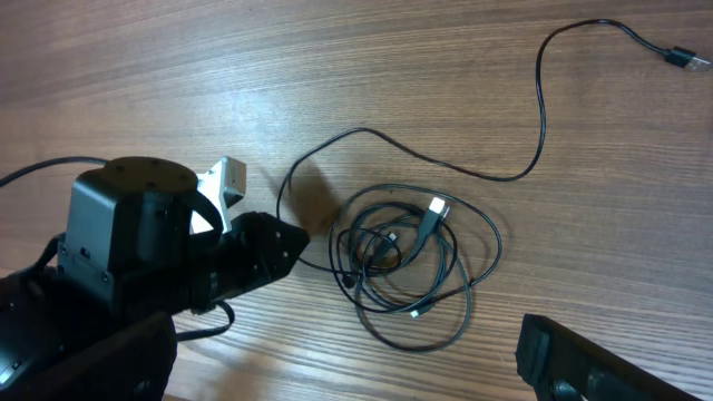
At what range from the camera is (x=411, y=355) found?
0.414 m

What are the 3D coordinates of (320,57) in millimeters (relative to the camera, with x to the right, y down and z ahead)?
(-37, -161, 408)

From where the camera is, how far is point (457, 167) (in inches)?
14.81

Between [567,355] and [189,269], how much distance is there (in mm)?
264

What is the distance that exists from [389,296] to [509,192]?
6.84 inches

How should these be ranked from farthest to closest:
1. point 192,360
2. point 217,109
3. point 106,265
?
point 192,360 > point 217,109 > point 106,265

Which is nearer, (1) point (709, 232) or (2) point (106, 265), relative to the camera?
(2) point (106, 265)

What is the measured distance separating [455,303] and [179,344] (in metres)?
0.392

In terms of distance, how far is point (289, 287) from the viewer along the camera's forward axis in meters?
0.452

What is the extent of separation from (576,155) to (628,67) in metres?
0.087

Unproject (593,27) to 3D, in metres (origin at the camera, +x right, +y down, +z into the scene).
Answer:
(0.220, -0.158, 0.327)

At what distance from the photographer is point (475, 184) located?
373mm

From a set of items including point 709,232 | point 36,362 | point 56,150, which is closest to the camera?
point 36,362

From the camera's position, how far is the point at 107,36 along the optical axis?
1.627 feet

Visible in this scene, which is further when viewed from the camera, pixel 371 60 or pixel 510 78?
pixel 371 60

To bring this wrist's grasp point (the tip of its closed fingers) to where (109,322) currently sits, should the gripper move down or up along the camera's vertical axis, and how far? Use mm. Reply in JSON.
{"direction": "down", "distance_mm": 40}

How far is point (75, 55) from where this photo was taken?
51.8 centimetres

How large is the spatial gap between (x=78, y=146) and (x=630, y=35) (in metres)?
0.694

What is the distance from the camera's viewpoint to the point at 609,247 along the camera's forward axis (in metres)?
0.342

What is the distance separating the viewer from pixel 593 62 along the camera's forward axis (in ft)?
1.084

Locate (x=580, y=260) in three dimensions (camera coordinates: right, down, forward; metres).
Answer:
(0.223, 0.059, 0.351)

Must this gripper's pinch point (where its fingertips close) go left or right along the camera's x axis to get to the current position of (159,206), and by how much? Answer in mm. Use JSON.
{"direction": "left", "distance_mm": 121}

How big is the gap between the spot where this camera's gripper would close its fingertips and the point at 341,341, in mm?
370

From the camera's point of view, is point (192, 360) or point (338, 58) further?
point (192, 360)

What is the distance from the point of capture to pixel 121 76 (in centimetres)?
49.6

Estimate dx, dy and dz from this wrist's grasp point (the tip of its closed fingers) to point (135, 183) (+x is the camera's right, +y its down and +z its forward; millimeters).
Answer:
(-133, -45, 125)

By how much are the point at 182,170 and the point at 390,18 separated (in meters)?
0.265
